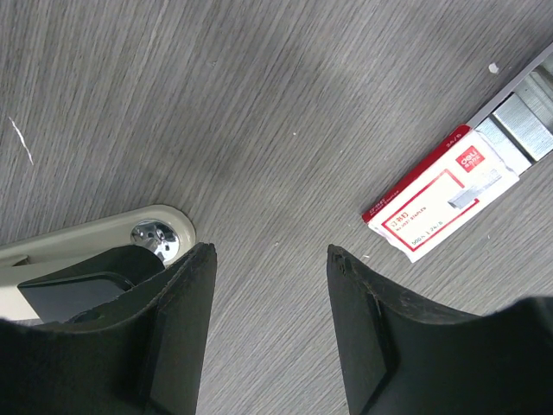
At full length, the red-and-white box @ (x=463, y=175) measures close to 0.067 metres.
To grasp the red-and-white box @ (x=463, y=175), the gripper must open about 0.039 metres.
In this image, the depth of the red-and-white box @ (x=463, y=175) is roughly 0.166 metres.
